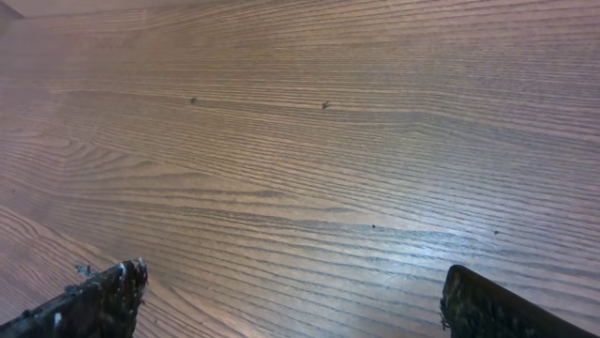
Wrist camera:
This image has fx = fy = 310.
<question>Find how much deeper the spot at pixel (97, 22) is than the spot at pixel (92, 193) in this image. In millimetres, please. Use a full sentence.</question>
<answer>Relative to the spot at pixel (92, 193), the spot at pixel (97, 22) is further back by 170 mm.</answer>
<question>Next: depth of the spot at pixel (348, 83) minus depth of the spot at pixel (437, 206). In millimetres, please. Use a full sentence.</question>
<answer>The range offset of the spot at pixel (348, 83) beyond the spot at pixel (437, 206) is 73 mm.</answer>
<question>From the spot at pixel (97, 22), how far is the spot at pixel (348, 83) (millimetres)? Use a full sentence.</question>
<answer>Going straight from the spot at pixel (97, 22) to the spot at pixel (348, 83) covers 537 mm.</answer>
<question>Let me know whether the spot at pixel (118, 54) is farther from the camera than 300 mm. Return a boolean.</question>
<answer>true</answer>
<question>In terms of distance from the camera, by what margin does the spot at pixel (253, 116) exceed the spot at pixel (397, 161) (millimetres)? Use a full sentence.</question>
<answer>The additional distance from the camera to the spot at pixel (253, 116), beyond the spot at pixel (397, 161), is 79 mm.</answer>
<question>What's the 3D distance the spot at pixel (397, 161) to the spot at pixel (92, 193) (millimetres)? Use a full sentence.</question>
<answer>The distance from the spot at pixel (397, 161) to the spot at pixel (92, 193) is 387 mm.</answer>
